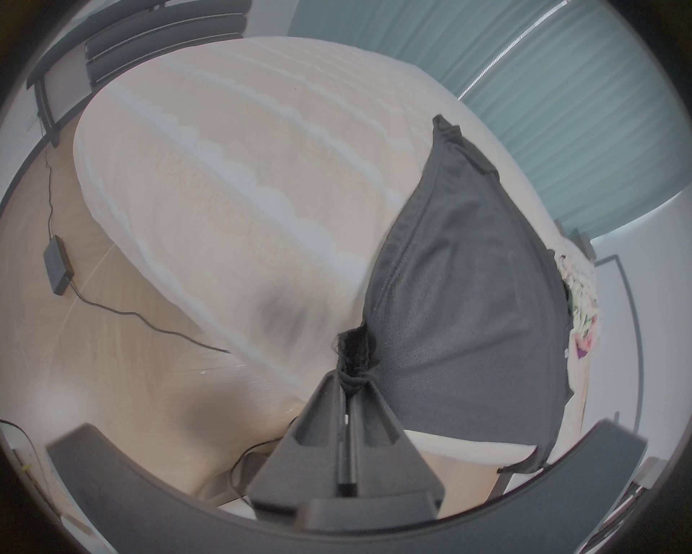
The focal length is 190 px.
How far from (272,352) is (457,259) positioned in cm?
14.9

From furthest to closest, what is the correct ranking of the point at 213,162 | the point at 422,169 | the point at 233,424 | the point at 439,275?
the point at 233,424, the point at 422,169, the point at 439,275, the point at 213,162

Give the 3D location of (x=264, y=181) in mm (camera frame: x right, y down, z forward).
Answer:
(-46, -54, 93)

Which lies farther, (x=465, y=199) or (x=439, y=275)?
(x=465, y=199)

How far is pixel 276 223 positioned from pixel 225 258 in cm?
3.1

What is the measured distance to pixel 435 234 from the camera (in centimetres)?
13.3

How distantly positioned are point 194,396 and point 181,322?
19.1 cm

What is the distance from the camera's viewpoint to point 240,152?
0.091 metres

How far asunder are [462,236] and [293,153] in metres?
0.153

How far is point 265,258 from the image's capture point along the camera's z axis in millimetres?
86

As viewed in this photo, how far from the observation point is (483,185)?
0.697 ft

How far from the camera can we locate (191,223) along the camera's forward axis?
0.076m

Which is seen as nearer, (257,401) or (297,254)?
(297,254)

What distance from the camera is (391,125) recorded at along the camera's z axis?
17.6 cm

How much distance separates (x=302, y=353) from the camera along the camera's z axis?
0.089 metres

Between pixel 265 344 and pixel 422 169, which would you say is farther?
pixel 422 169

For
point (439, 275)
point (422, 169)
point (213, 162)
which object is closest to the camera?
point (213, 162)

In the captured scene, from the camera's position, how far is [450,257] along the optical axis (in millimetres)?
135

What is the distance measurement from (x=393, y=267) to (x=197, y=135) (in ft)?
0.505

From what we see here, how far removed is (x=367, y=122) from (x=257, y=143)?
123 mm

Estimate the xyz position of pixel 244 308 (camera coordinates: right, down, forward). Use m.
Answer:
(-0.050, 0.015, 0.084)

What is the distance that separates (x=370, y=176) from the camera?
0.424 ft

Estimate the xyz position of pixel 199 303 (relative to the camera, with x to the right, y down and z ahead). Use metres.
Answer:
(-0.077, 0.014, 0.083)
